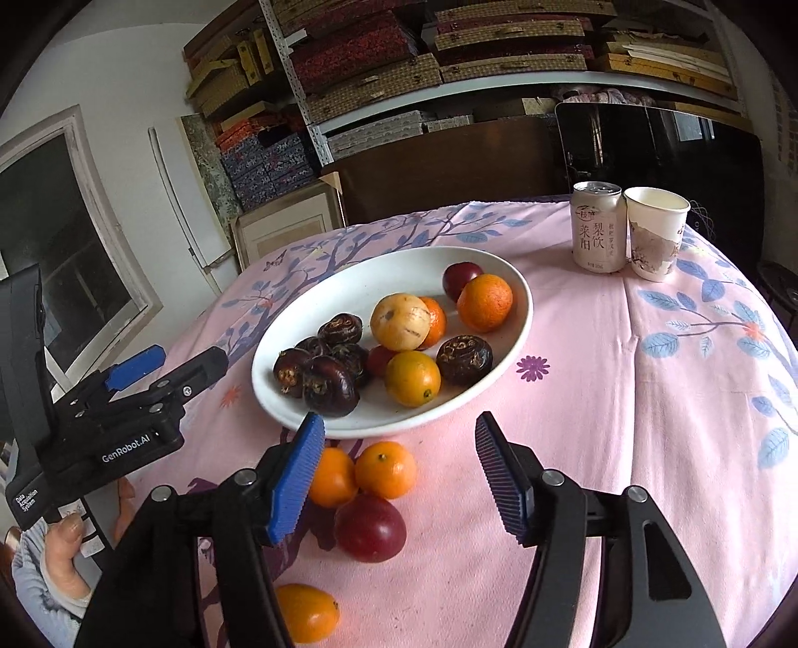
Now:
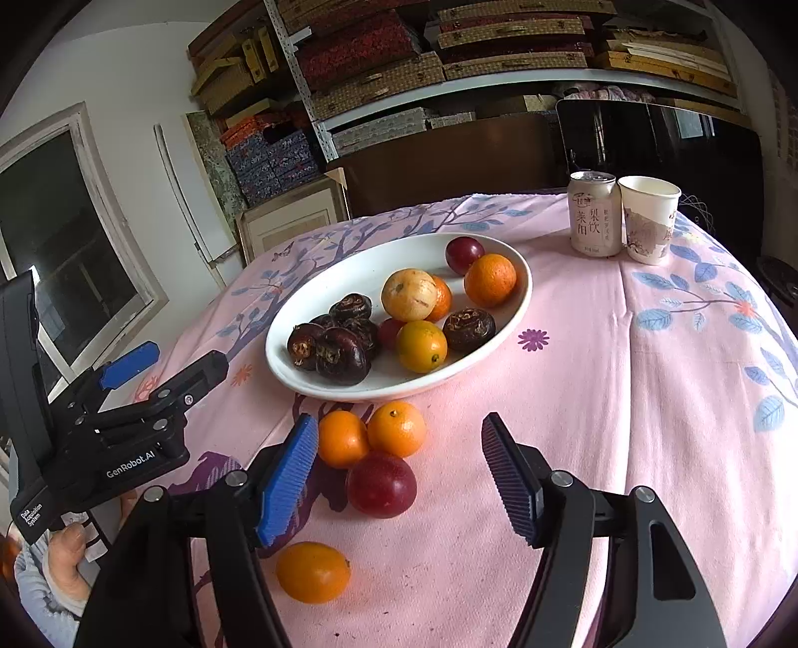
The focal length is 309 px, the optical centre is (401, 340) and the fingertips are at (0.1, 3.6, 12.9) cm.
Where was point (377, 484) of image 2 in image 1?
[364, 528]
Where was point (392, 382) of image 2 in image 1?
[382, 415]
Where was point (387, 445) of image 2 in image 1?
[375, 488]
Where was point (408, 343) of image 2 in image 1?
[398, 377]
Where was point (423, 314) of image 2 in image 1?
[415, 344]
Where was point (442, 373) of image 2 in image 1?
[434, 409]
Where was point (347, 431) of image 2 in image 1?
[335, 468]
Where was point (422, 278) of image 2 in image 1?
[413, 306]
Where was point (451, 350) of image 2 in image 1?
[444, 382]
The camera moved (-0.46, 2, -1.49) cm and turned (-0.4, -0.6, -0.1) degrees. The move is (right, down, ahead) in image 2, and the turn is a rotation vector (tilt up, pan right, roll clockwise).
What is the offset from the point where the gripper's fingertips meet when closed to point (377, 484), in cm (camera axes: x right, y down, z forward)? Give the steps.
In image 1: (364, 528)
Lens distortion: too large to triangulate
Estimated depth ≈ 14.4 cm
Right of the camera ≈ -1.2 cm
Down from the camera ≈ 7.3 cm
From the fingertips = (right, down, depth) − fingertips = (-1.2, 7.3, 14.4) − (0.1, 3.6, 12.9) = (-1.3, 3.7, 1.5) cm
Between the fingers? no
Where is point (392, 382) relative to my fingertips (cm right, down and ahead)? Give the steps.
In image 1: (382, 415)
Lens distortion: small
With the camera's turn undone = (382, 415) rotated by (0.4, 0.6, 0.1) degrees = (385, 413)
Disparity in y = 413 − 382 = 31 px
Pixels from centre = 413 − 340 = 73 px
Depth = (focal length × move down − pixels from centre × move ahead) ÷ disparity = (309 × 2 − 73 × (-1.49)) ÷ 31 = (618 − (-108.77)) ÷ 31 = 726.77 ÷ 31 = 23.4 cm
Right of the camera = (x − centre x) × depth ÷ focal length = (392 − 401) × 23.4 ÷ 309 = -0.7 cm
Down from the camera = (y − centre y) × depth ÷ focal length = (382 − 340) × 23.4 ÷ 309 = 3.2 cm
From the fingertips = (right, down, depth) − fingertips = (-0.7, 3.2, 23.4) − (0.1, 3.6, 12.9) = (-0.8, -0.4, 10.5) cm
Between the fingers? no
